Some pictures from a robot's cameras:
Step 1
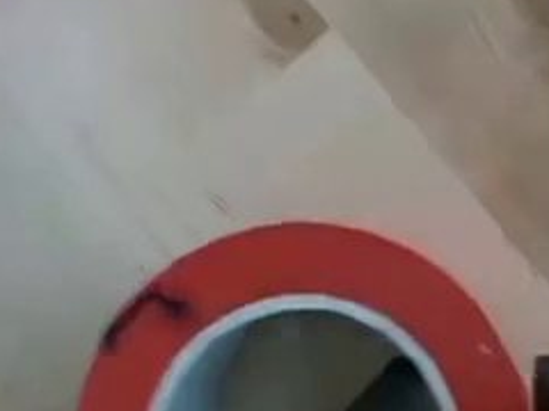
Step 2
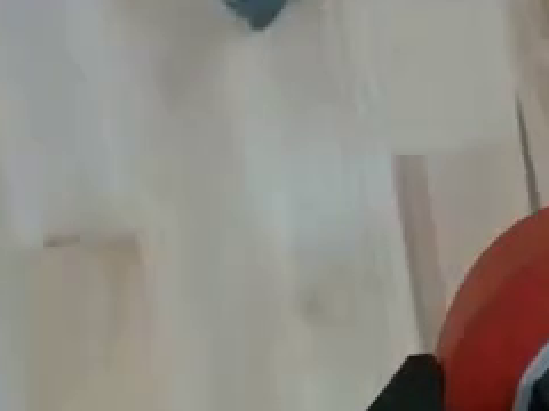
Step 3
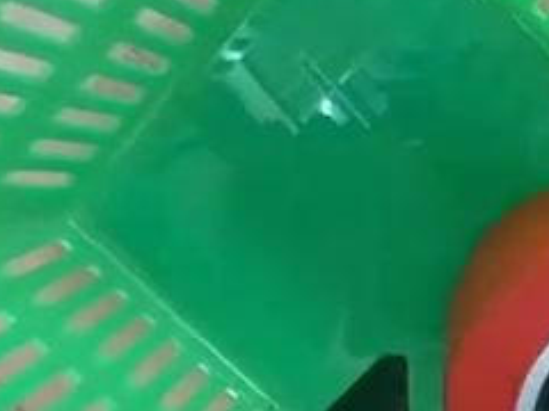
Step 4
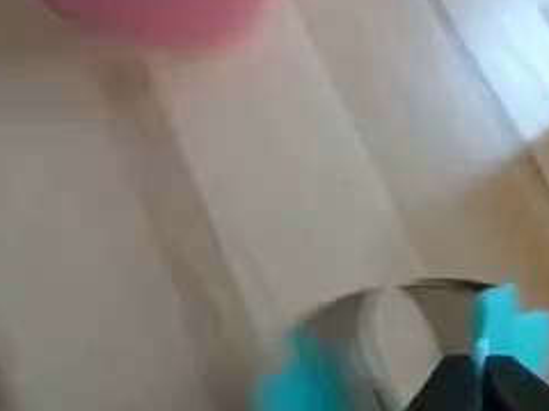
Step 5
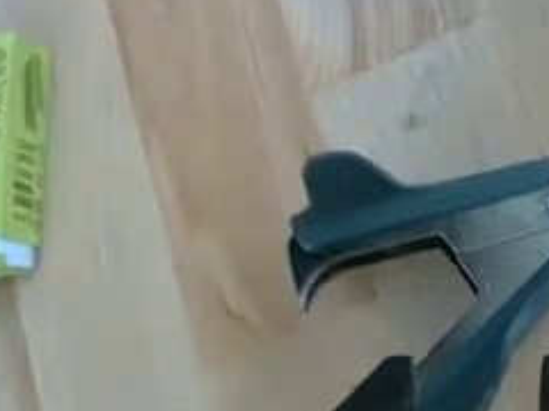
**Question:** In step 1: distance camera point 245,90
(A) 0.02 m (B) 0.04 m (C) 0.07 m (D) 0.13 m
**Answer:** D

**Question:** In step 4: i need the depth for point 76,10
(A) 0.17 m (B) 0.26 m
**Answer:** A

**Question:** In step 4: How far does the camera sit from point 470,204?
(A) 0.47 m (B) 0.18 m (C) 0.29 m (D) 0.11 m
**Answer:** B

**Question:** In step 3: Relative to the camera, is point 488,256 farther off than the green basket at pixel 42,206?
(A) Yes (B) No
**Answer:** B

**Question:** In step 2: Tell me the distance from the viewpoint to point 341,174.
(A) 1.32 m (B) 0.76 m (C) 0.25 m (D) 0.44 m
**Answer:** C

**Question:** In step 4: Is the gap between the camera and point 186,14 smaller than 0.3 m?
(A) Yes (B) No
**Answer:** A

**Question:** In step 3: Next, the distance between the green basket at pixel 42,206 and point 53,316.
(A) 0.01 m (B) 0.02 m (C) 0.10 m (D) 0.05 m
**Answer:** B

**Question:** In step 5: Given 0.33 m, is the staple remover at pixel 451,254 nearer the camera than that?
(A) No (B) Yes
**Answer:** B

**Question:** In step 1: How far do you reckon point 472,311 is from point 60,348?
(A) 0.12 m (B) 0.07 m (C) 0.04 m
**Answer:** B

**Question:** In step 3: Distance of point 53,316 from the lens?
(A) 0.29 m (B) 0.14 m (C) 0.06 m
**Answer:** B

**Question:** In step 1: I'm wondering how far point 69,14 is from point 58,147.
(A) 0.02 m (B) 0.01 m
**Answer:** A

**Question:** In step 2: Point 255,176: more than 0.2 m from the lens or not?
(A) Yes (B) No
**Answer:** A

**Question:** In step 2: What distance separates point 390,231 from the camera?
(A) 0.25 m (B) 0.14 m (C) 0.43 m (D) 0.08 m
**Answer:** A

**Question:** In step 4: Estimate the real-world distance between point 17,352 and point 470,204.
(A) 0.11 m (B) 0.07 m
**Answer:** A

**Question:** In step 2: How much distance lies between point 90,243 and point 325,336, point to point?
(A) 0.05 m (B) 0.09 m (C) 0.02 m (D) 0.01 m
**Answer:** B

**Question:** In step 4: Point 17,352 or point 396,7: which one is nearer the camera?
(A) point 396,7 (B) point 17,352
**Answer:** B

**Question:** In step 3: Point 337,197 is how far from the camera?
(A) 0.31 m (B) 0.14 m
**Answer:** B

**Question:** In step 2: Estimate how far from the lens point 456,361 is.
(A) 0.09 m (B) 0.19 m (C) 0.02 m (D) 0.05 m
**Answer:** A

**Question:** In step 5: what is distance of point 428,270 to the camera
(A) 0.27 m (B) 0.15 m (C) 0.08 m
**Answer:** B

